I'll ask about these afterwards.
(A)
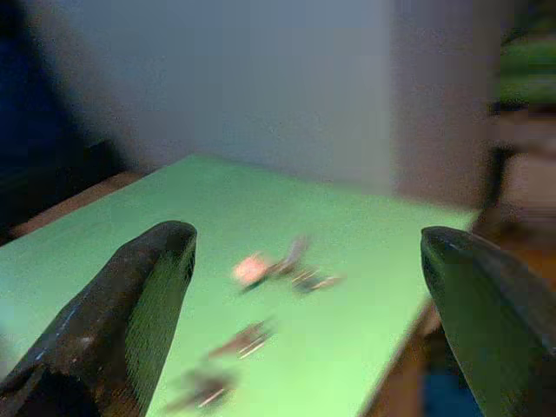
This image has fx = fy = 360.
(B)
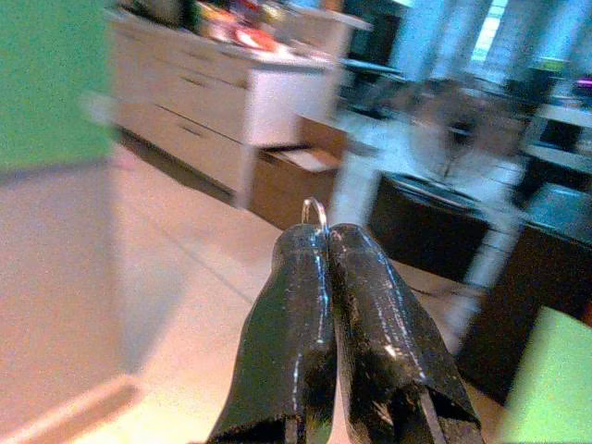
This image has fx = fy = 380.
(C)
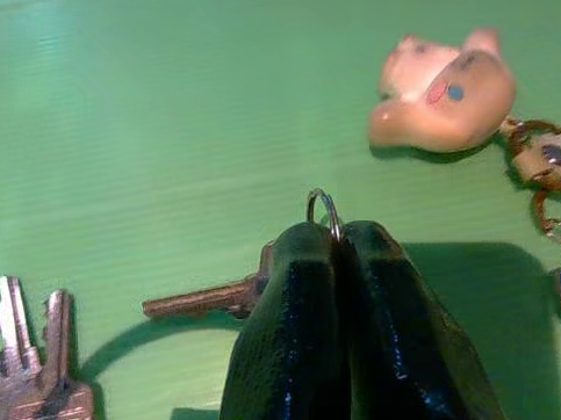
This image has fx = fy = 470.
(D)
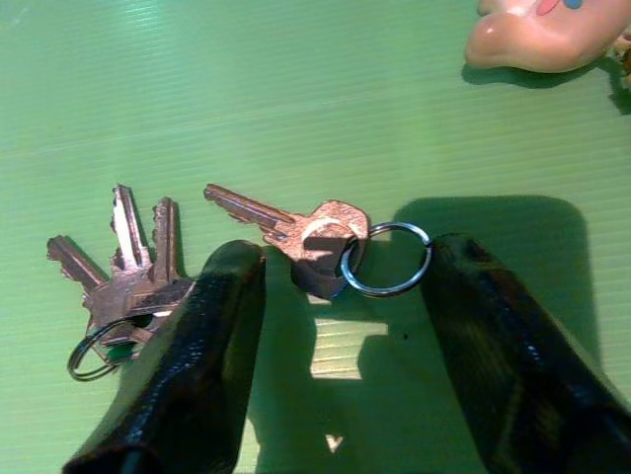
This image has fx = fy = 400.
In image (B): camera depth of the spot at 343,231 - 8.9 cm
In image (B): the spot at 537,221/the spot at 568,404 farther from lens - the spot at 537,221
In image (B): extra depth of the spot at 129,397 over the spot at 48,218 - 26.2 cm
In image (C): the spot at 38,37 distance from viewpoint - 17.4 cm
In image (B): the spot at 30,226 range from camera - 57.2 cm
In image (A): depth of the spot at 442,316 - 8.9 cm
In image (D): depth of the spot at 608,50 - 10.3 cm
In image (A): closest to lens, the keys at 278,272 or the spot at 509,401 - the spot at 509,401
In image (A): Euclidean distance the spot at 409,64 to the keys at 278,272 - 31.2 cm
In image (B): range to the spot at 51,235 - 60.1 cm
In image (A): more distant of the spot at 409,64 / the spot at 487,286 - the spot at 409,64
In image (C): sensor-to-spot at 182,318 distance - 12.3 cm
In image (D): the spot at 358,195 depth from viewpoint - 11.3 cm
